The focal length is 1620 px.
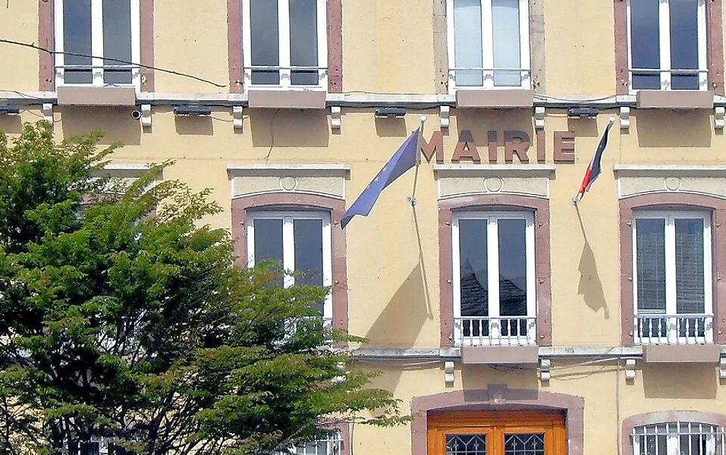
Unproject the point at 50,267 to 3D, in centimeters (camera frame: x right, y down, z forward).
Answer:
(-298, 38, 1559)

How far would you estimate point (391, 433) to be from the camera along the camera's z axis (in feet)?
71.1

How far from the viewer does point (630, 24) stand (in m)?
22.3

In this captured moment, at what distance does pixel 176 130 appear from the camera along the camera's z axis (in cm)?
2168

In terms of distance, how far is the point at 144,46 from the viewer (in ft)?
71.0

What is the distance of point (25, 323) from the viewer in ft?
52.5

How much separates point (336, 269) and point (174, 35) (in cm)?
382

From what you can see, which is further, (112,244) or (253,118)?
(253,118)

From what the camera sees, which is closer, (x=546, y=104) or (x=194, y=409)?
(x=194, y=409)

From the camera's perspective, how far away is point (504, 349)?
2147 cm

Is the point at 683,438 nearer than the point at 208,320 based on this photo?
No

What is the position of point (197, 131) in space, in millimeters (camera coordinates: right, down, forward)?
(-2210, -1285, 21698)

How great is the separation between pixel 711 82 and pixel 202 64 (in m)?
7.01

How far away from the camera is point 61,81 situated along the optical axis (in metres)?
21.8

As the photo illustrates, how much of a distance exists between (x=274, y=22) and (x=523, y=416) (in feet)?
20.8

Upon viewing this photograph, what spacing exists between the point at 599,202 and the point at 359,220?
10.8 feet

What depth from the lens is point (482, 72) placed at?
22.1 meters

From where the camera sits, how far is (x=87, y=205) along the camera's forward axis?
16.7 meters

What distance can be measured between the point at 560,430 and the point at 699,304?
261cm

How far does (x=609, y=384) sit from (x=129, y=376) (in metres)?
8.44

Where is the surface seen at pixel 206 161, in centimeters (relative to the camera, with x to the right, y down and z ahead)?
(-208, -89, 2168)
